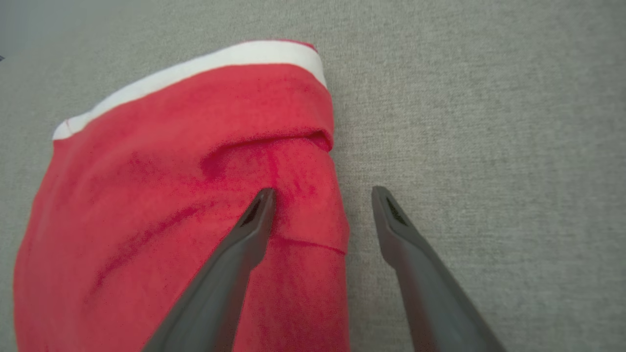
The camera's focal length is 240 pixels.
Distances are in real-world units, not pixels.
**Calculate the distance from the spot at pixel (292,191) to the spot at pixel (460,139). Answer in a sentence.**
The distance of the spot at pixel (292,191) from the spot at pixel (460,139) is about 0.080 metres.

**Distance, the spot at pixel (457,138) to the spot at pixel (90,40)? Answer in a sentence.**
The real-world distance between the spot at pixel (457,138) and the spot at pixel (90,40) is approximately 0.330 metres.

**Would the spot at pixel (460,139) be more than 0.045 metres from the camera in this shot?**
Yes.

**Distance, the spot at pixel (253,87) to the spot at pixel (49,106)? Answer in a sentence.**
Going straight from the spot at pixel (253,87) to the spot at pixel (49,106) covers 0.240 metres.

